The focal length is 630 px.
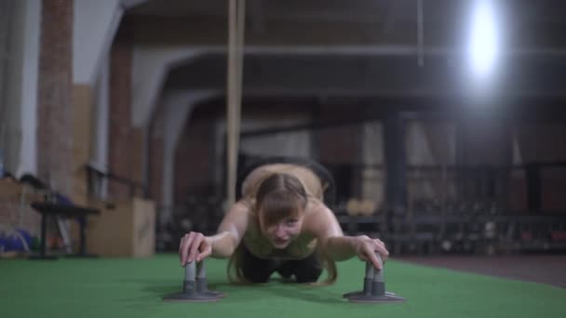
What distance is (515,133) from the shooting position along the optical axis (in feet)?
44.0

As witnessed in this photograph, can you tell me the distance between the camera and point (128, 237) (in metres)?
6.20

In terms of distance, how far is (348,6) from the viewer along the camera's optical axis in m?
8.44

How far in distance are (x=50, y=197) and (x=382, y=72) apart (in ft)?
23.9

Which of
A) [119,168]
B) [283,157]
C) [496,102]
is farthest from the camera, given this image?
[496,102]

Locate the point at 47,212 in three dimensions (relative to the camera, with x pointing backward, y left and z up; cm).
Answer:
(-507, 188, -43)

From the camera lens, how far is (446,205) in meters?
10.1

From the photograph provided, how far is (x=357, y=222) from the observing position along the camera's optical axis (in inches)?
357

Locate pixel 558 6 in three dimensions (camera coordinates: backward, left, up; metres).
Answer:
(-8.14, -3.53, 1.95)

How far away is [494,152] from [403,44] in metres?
5.28

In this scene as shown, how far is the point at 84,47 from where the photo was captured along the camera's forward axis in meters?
6.55

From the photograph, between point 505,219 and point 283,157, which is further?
point 505,219

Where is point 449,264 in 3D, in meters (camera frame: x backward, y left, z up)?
(-5.48, -1.44, -0.91)

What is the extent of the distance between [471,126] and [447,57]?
4.47m

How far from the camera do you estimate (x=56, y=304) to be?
1861 mm

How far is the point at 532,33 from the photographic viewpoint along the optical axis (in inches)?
357

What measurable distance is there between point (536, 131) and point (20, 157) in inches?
438

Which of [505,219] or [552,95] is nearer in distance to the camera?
[505,219]

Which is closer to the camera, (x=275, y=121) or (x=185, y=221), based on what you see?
(x=185, y=221)

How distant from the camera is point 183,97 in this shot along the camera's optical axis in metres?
11.5

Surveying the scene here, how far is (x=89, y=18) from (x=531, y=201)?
763 centimetres

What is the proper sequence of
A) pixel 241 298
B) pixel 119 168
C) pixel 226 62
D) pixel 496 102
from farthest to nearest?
pixel 496 102 > pixel 226 62 > pixel 119 168 > pixel 241 298

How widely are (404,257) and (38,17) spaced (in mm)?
4896
